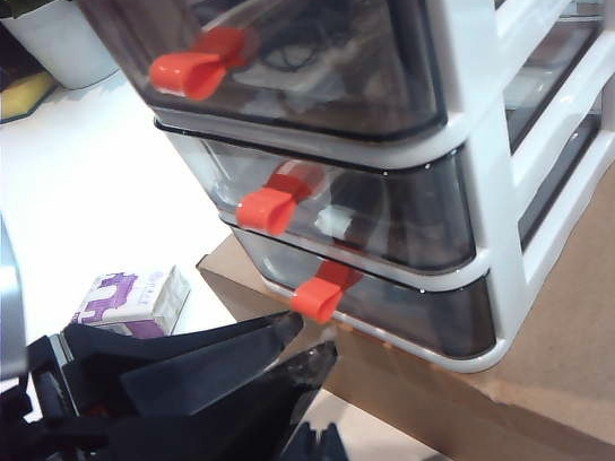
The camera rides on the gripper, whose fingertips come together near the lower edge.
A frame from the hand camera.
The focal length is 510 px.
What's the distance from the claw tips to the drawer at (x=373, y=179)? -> 7.9 centimetres
